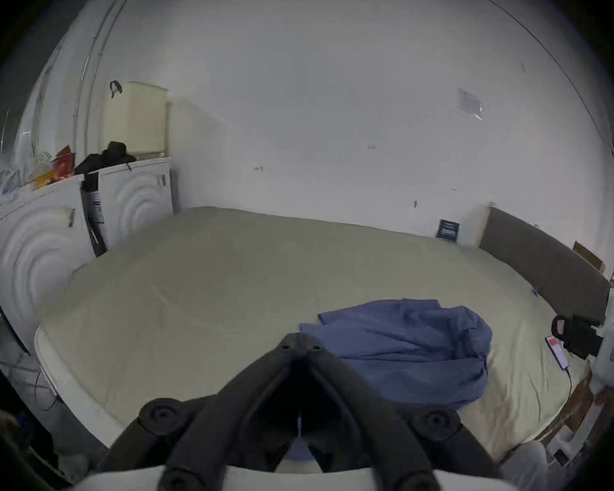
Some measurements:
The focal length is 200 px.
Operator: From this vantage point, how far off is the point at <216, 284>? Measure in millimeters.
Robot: Maybe 488 millimeters.
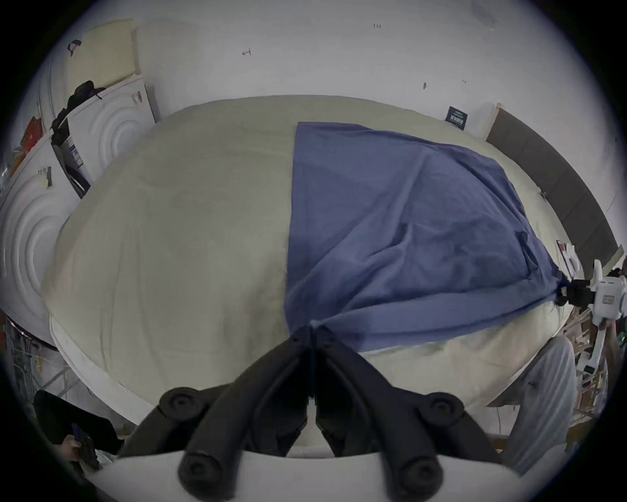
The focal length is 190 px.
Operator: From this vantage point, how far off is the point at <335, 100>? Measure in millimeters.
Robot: Maybe 650 millimeters.
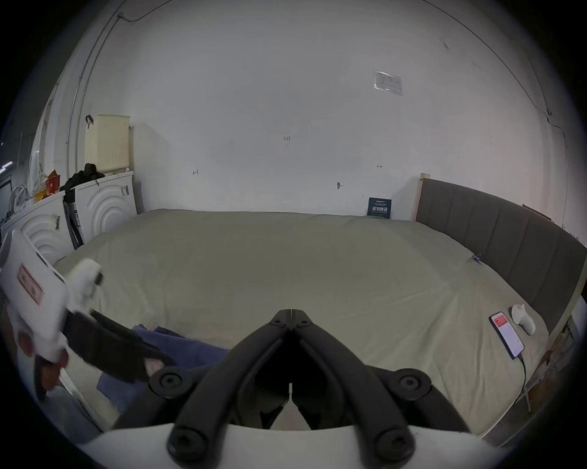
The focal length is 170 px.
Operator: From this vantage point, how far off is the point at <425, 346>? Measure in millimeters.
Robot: Maybe 227 millimeters.
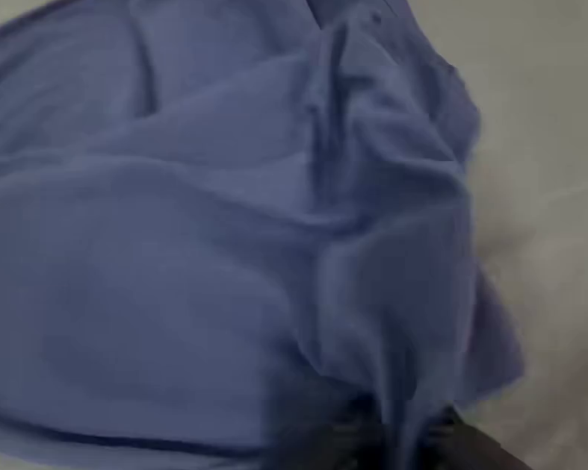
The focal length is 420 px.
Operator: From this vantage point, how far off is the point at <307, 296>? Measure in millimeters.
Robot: Maybe 138 millimeters.
